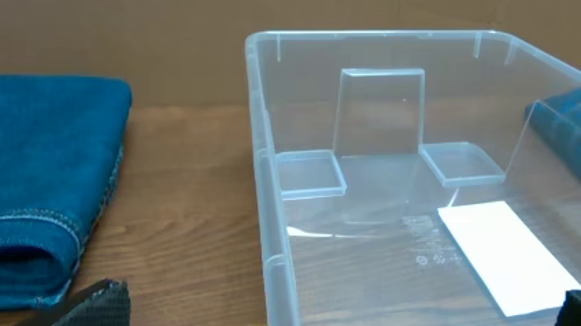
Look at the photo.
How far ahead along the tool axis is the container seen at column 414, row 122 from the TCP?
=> 14.9 in
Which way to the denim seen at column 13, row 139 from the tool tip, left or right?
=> Left
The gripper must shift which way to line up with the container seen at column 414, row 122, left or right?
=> Right
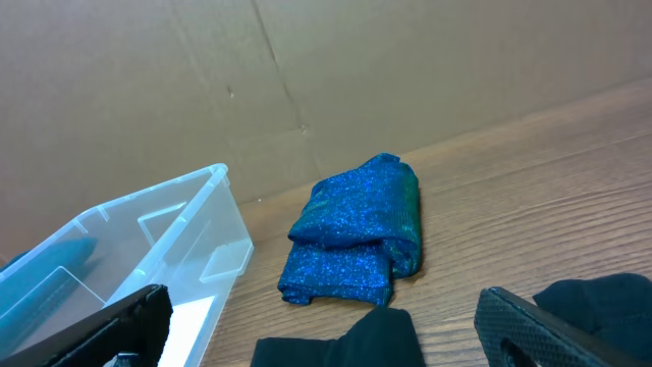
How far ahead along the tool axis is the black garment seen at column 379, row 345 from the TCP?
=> 4.7 in
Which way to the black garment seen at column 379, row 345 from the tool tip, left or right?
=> Right
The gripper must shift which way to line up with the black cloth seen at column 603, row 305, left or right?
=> Right
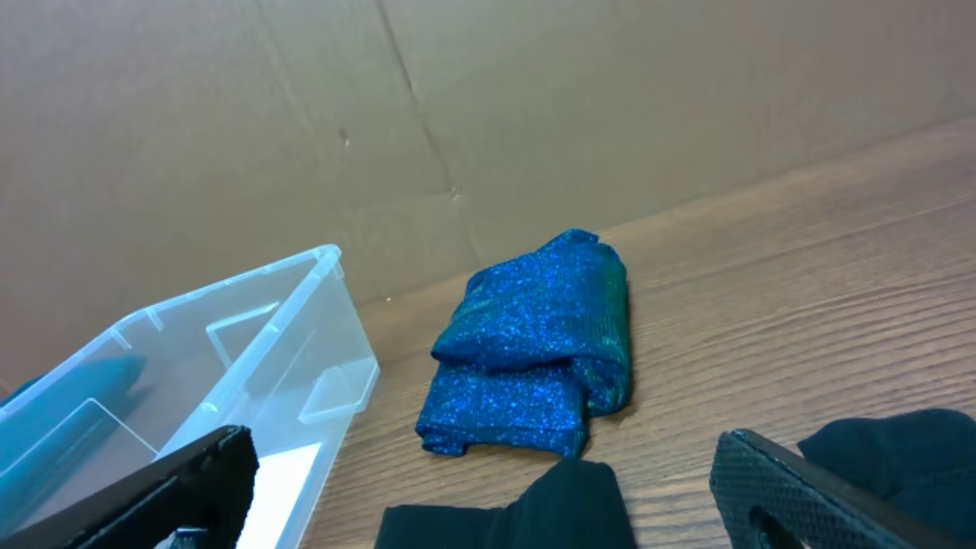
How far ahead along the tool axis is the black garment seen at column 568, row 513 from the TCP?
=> 4.8 in
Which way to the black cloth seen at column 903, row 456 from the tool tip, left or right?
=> Right
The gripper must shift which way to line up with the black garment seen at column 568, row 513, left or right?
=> Right
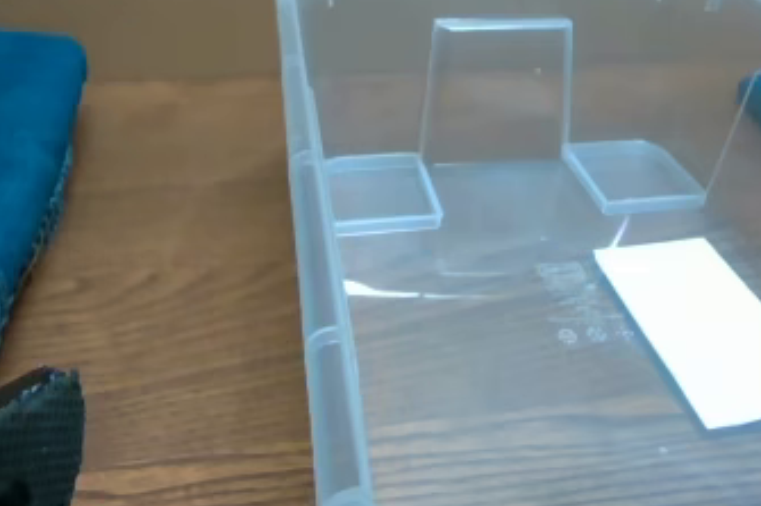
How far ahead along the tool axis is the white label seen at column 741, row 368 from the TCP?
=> 7.5 in
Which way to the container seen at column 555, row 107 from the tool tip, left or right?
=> Right
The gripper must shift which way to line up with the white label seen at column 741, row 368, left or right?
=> Right
